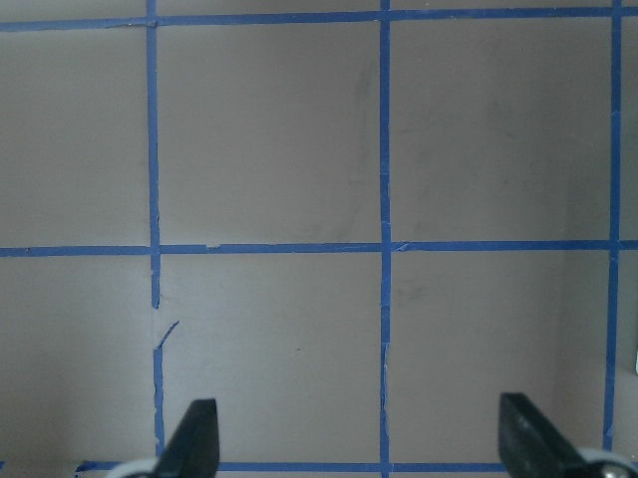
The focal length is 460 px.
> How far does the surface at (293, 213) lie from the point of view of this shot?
around 0.489 meters
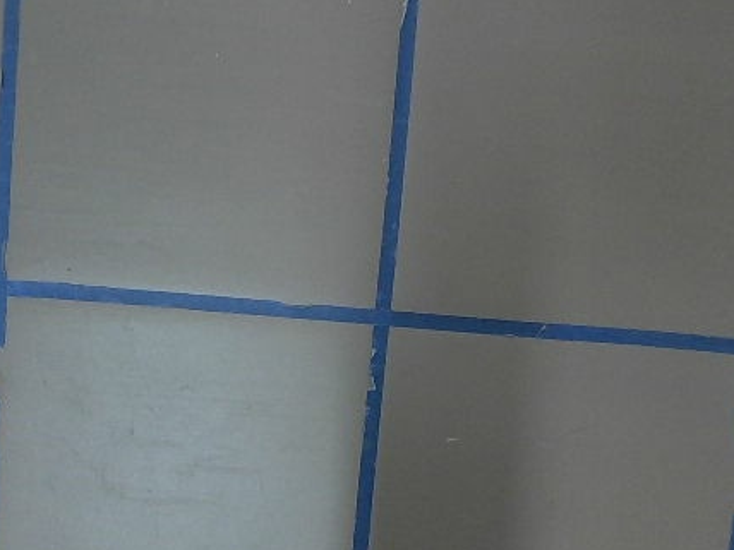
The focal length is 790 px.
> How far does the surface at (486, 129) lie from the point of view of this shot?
around 0.498 meters
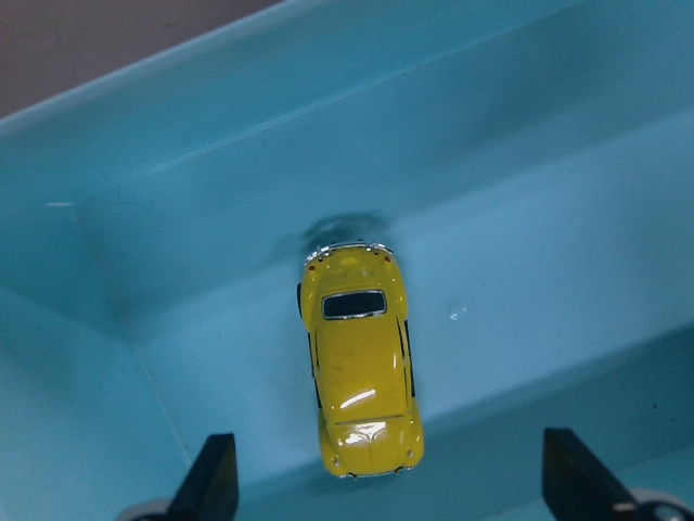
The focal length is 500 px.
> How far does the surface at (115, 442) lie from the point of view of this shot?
around 0.205 meters
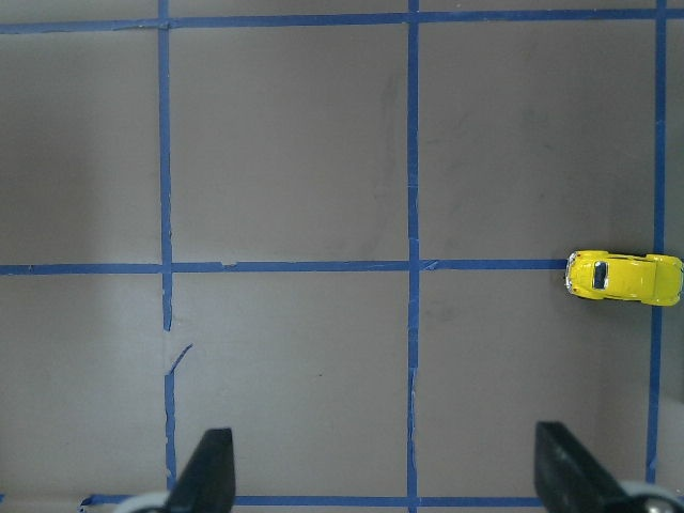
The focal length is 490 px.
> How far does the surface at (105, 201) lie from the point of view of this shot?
around 0.493 meters
